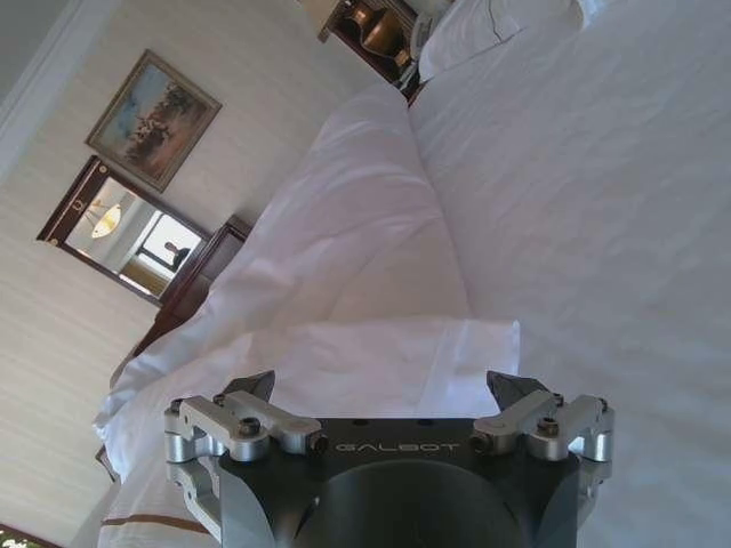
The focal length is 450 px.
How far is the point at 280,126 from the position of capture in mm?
3365

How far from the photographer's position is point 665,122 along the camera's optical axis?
0.441m

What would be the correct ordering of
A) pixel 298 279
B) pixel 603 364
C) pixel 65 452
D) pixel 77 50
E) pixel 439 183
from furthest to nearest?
1. pixel 65 452
2. pixel 77 50
3. pixel 439 183
4. pixel 298 279
5. pixel 603 364

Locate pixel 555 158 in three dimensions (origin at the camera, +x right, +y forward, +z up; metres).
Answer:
(0.254, 0.579, 0.155)

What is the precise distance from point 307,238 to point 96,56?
3.258m

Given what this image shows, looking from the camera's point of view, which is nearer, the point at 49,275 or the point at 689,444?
the point at 689,444

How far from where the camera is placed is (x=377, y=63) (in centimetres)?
326.4

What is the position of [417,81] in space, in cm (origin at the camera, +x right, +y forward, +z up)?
(22.5, 175.0, 76.7)

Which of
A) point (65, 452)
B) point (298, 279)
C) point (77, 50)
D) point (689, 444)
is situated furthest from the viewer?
point (65, 452)

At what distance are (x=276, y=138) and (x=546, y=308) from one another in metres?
3.247

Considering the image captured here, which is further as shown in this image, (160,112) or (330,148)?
(160,112)

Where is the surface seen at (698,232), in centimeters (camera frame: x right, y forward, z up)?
(25.8, 33.8, 3.4)

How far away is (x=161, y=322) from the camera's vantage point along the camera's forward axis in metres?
3.087

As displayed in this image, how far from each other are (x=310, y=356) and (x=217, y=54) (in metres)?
3.392

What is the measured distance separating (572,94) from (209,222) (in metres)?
3.163

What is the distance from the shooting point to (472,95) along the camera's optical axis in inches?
41.28

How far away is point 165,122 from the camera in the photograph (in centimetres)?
320.1

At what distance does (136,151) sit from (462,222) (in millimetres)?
3181

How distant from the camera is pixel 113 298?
3.435 meters

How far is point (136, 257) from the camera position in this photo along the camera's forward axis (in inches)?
132.37

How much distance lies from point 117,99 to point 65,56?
39.5 cm

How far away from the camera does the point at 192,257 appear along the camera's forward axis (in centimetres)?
343.8

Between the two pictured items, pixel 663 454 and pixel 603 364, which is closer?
pixel 663 454
